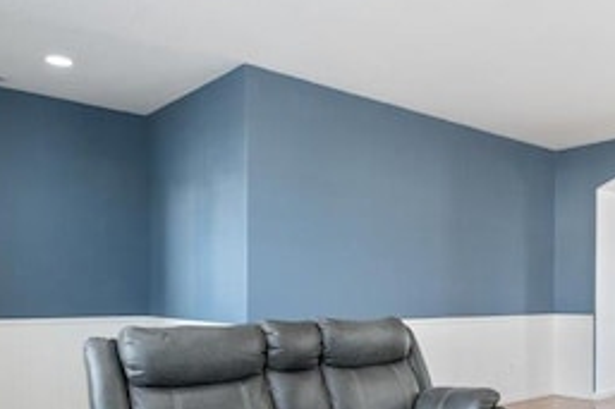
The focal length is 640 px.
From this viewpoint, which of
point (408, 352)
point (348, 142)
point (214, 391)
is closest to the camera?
point (214, 391)

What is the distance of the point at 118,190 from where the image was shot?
19.4 ft

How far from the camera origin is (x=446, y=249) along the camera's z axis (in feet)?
18.2

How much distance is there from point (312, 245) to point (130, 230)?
76.5 inches

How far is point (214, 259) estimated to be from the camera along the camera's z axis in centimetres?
484

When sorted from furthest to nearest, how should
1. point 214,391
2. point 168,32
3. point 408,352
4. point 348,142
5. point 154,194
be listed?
point 154,194
point 348,142
point 168,32
point 408,352
point 214,391

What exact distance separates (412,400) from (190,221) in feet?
8.58

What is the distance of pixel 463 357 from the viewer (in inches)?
217

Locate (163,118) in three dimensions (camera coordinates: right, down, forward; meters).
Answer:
(-1.11, -0.67, 5.79)

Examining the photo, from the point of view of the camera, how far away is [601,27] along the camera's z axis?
11.7ft

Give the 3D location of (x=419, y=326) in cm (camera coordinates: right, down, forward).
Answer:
(98, 105, 526)

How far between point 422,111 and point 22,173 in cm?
317

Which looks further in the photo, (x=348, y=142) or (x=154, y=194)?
(x=154, y=194)

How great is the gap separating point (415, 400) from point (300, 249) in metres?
1.72

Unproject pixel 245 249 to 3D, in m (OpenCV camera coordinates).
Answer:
(-0.37, 0.33, 4.45)

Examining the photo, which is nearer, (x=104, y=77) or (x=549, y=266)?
(x=104, y=77)

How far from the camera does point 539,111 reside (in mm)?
5227

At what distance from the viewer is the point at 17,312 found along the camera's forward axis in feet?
17.8

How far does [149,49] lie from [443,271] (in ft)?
9.37

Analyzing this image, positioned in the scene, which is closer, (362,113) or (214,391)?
(214,391)

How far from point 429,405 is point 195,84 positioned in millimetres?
3135

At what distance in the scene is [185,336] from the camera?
281 centimetres

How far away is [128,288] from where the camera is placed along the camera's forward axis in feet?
19.3
